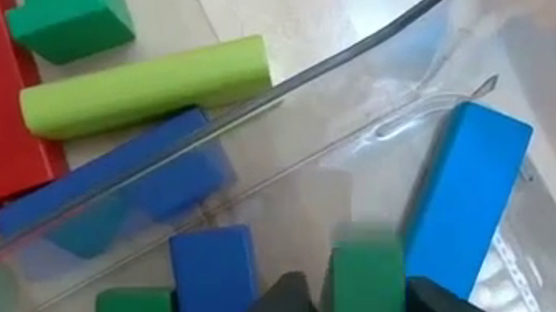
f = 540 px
front-most of the spot at x=335, y=231, the small green block @ x=365, y=301: The small green block @ x=365, y=301.
distance between the spot at x=309, y=43 and the small green block @ x=365, y=301: 4.3 inches.
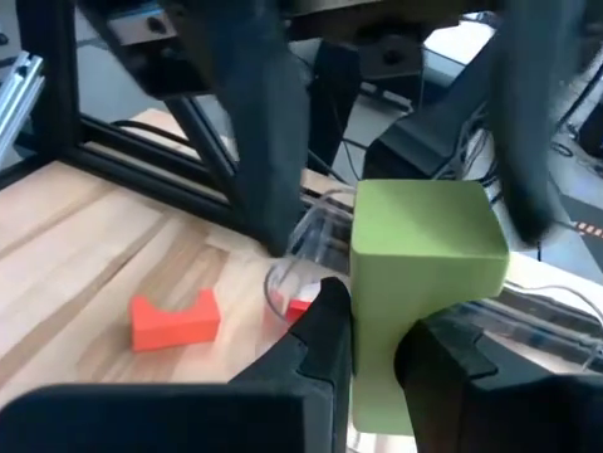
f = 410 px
front-most of the orange arch @ x=175, y=318, the light green block @ x=423, y=257: The light green block.
distance between the orange arch @ x=175, y=318 and the spot at x=74, y=63: 10.6 inches.
